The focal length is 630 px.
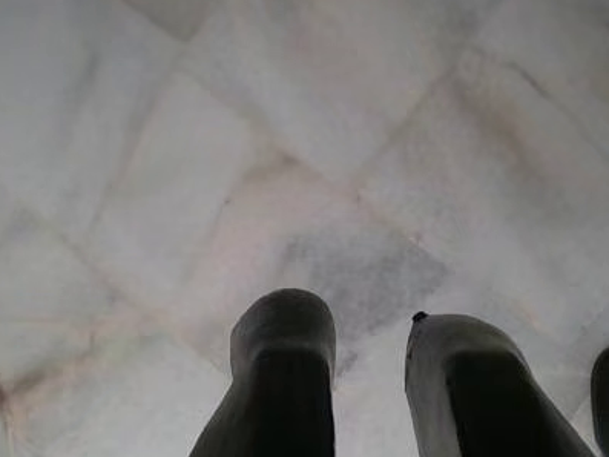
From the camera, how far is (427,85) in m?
0.70

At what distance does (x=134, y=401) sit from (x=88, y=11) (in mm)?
509

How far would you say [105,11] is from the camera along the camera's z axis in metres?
0.84

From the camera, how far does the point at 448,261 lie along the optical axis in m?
0.67

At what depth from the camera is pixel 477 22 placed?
688mm

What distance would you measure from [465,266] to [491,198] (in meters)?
0.08

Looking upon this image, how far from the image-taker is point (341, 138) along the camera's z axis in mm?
716

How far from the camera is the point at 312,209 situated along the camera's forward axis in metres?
0.72

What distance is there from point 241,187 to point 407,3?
278 millimetres

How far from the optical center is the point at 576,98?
0.66 m

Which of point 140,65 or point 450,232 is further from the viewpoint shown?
point 140,65

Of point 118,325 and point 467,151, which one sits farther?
point 118,325

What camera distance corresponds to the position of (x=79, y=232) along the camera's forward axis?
0.81m

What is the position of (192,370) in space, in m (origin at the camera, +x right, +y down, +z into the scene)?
(-0.132, 0.168, 0.741)

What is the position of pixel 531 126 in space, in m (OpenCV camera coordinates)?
(0.239, -0.107, 0.664)

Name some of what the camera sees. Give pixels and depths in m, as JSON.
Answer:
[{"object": "tiled floor", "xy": [462, 141], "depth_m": 0.680}]

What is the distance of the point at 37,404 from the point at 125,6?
0.52 metres
